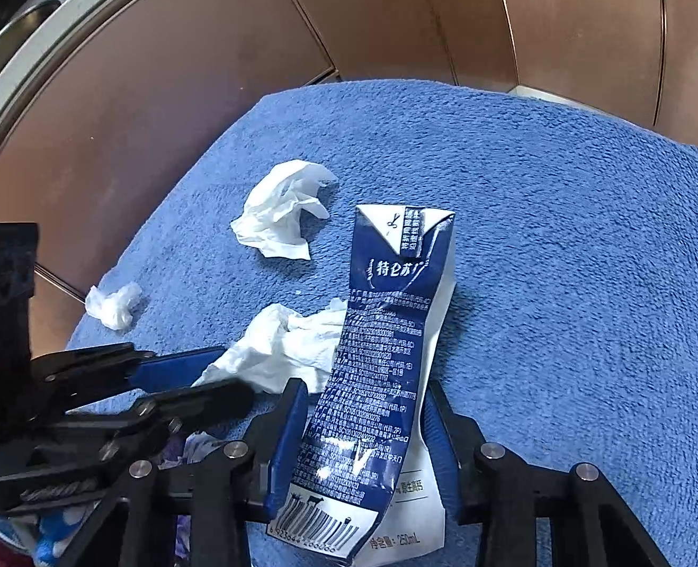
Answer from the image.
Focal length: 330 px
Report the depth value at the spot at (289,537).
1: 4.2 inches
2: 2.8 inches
2

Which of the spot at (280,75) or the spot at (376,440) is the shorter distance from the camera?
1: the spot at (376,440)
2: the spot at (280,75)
1

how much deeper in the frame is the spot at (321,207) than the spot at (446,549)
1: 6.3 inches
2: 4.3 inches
2

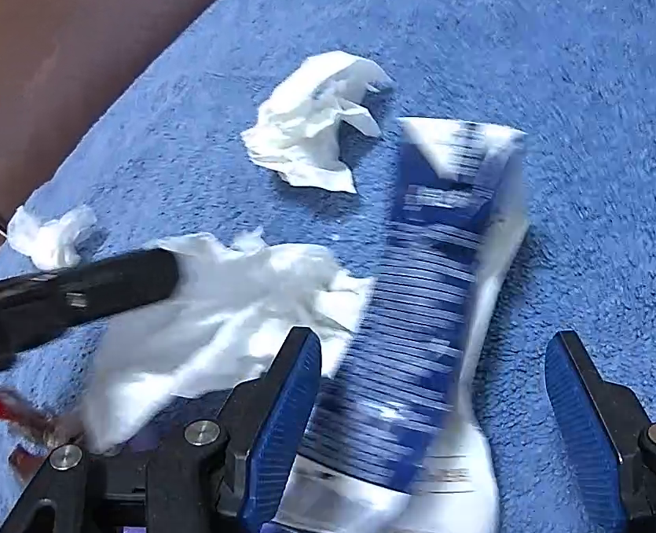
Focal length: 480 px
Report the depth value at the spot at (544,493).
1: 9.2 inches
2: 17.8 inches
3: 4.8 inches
3

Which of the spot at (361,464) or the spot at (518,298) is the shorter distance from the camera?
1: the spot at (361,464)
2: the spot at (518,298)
1

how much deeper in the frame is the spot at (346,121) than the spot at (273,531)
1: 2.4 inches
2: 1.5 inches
1

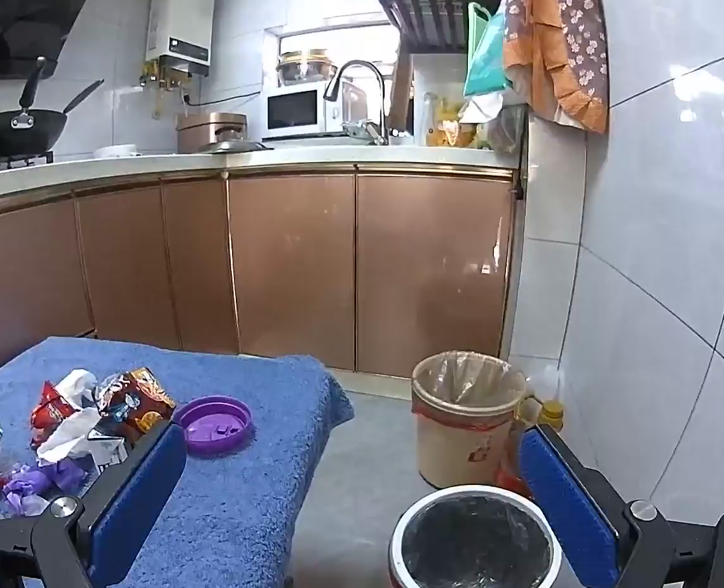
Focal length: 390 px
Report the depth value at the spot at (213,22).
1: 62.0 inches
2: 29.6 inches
1

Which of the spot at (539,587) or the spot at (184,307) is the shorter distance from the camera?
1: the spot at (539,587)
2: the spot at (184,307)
1

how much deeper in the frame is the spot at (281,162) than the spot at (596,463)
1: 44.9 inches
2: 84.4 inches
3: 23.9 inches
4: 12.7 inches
3

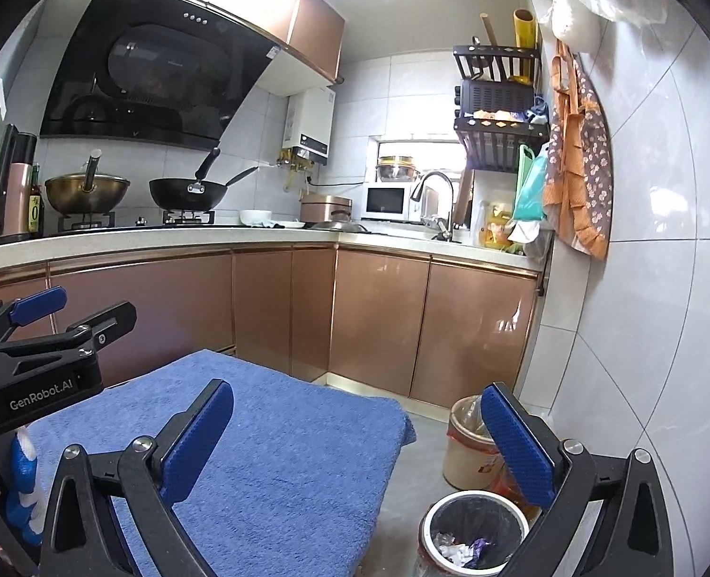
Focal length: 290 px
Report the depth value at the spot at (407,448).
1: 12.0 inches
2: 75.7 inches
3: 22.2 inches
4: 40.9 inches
4

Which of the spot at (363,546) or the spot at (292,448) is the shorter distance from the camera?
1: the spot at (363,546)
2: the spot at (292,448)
1

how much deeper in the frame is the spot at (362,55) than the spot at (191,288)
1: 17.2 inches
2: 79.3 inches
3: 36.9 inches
3

